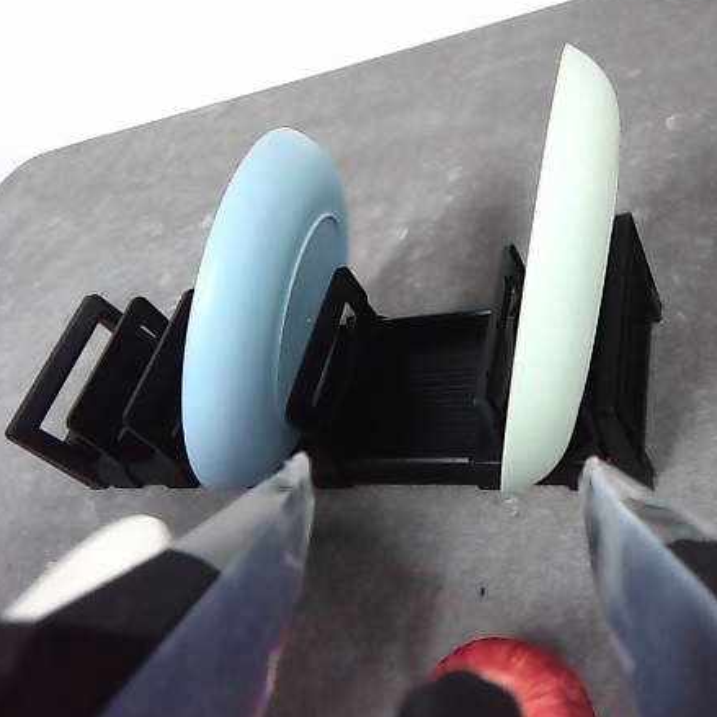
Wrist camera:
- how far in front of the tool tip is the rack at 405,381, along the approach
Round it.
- 12in
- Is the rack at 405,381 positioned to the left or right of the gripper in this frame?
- left
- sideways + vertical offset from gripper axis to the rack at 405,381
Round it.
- left by 1in; down by 5in
